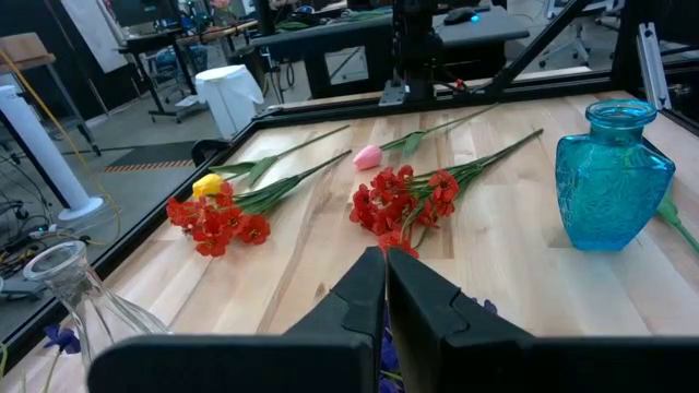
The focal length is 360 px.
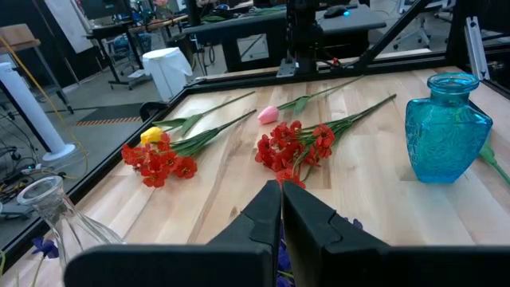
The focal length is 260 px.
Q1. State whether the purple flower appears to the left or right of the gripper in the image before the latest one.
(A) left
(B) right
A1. A

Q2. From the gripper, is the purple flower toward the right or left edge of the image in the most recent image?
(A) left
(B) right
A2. A

